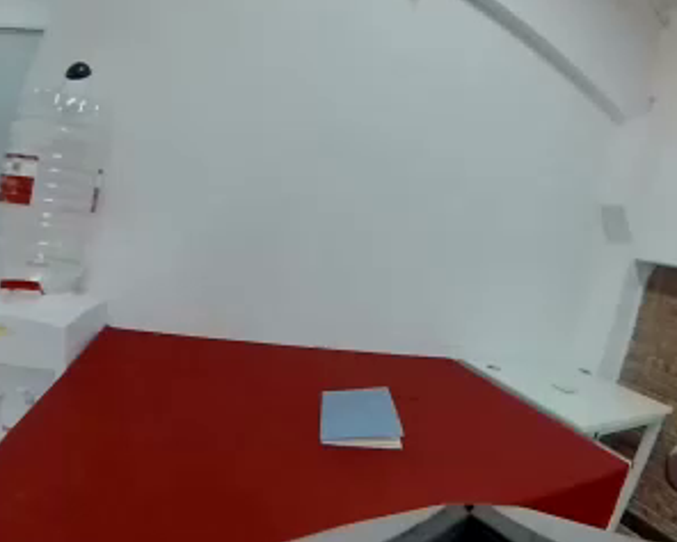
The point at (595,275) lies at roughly 59.6 in from the camera.
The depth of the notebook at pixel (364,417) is 25.7 in.
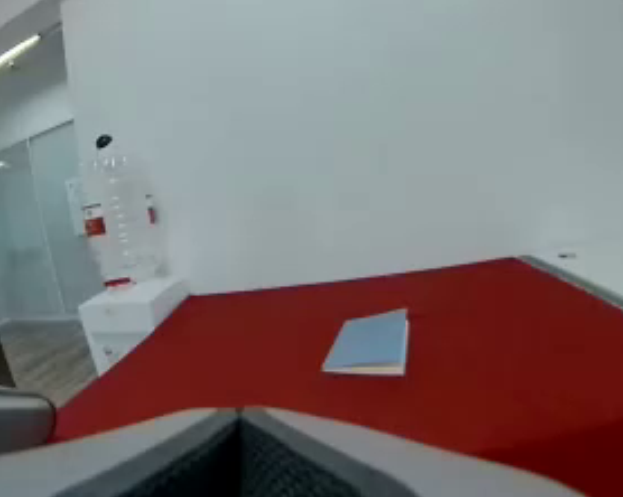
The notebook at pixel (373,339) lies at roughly 27.7 in from the camera.
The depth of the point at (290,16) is 40.8 in.
